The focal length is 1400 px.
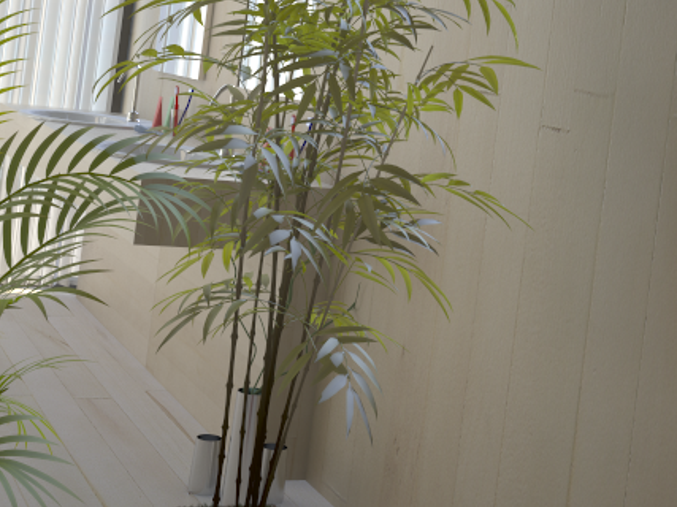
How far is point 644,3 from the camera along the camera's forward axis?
246cm

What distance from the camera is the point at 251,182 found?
2.18m

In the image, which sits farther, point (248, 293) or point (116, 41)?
point (116, 41)

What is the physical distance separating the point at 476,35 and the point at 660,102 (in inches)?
29.5

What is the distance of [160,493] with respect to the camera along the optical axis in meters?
3.65

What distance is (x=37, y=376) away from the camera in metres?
4.68

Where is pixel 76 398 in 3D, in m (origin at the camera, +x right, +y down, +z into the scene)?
(-0.78, 0.42, 4.46)

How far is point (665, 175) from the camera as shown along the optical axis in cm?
239

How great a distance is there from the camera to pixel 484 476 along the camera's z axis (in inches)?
116

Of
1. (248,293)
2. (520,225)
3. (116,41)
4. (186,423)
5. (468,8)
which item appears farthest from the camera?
(116,41)

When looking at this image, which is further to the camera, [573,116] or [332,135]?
[573,116]

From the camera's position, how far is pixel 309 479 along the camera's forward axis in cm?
384

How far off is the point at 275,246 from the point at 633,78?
27.8 inches

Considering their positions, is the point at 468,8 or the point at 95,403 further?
the point at 95,403

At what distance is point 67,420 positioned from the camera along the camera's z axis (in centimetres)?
421

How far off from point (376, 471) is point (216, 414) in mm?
849

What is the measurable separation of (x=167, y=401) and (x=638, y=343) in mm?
2340

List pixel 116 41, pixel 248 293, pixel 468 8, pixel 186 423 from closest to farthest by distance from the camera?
pixel 468 8 < pixel 248 293 < pixel 186 423 < pixel 116 41

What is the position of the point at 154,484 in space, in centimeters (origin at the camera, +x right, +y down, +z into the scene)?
(-45, 57, 372)

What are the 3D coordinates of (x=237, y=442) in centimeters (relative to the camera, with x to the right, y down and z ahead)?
(-24, 45, 353)

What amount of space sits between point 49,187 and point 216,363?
1.96 m

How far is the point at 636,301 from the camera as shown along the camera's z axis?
96.8 inches

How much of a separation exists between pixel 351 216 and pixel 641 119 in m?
0.54
